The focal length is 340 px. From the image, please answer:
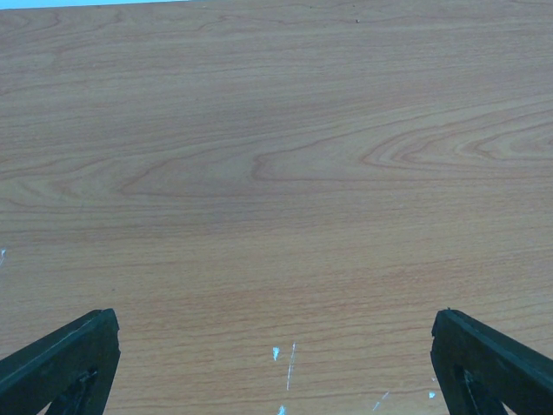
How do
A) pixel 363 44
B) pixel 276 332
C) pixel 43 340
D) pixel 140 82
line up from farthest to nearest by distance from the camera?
pixel 363 44
pixel 140 82
pixel 276 332
pixel 43 340

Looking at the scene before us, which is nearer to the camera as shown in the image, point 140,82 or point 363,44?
point 140,82

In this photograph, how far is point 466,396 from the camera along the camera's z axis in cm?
8.0

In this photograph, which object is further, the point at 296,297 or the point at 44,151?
the point at 44,151

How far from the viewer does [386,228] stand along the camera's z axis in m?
0.266

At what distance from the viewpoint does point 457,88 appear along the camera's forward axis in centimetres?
31.9

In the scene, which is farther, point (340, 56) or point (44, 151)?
point (340, 56)

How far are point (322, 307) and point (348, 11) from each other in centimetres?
29.9

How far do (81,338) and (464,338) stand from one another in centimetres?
8.9

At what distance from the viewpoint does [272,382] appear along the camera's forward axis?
22.4cm

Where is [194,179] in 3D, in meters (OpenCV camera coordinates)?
(-0.067, -0.023, 0.276)

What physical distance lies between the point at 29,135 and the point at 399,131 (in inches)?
12.66

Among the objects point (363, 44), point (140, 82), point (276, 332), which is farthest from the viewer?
point (363, 44)

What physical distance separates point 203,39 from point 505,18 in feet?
1.031

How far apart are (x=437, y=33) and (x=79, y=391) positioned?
0.405m

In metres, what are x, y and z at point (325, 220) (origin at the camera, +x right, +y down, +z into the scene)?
(0.038, 0.010, 0.267)

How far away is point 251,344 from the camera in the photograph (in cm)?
23.2

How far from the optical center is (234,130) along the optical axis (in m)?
0.295

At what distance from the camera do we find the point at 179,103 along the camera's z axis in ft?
0.997

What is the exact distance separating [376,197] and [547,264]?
137 millimetres

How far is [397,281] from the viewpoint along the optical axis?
251 mm

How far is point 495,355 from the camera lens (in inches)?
2.71

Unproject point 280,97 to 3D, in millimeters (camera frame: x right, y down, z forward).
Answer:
(4, -100, 310)
